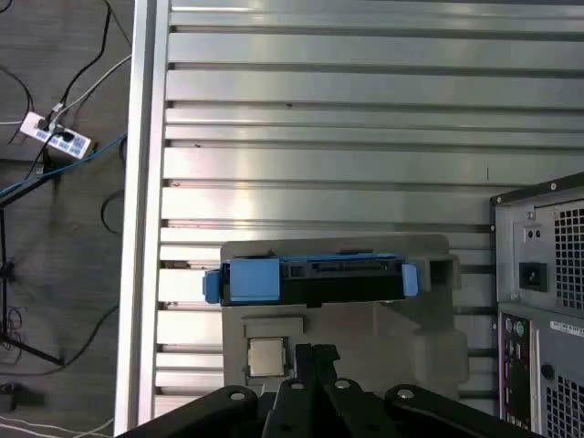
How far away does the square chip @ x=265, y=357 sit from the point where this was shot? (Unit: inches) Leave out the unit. 12.8
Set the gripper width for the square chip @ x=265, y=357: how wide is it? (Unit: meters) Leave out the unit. 0.033
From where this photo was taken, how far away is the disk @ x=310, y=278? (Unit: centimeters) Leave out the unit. 19.5
